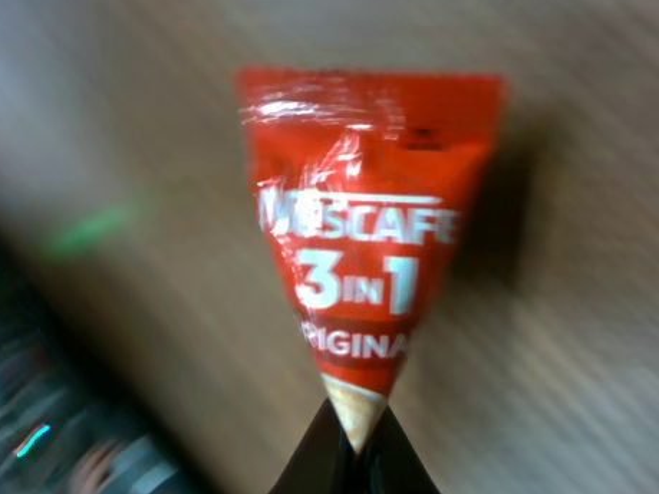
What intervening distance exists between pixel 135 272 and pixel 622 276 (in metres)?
0.20

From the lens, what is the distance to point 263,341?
17.1 cm

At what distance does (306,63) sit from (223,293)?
9.9 cm

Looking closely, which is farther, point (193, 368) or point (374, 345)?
point (193, 368)

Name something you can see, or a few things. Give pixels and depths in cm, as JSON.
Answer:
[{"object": "sachet", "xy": [369, 237], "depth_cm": 6.5}]

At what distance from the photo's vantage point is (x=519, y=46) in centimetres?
7.3

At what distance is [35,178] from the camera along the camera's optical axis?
0.855 feet

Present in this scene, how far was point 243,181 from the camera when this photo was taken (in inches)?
5.44

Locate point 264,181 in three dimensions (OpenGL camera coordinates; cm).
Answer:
(-0.9, 0.9, -6.8)

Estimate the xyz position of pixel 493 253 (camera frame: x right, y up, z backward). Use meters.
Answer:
(0.033, -0.001, -0.092)

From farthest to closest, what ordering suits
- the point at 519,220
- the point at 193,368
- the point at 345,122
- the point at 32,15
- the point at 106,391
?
the point at 106,391, the point at 193,368, the point at 32,15, the point at 519,220, the point at 345,122

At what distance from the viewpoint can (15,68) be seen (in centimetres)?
21.4

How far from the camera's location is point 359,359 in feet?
0.22

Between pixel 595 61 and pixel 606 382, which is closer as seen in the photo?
pixel 595 61

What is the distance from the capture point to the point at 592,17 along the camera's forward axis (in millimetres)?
64

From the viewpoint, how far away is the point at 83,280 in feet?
0.86

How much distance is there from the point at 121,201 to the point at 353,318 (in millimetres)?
164
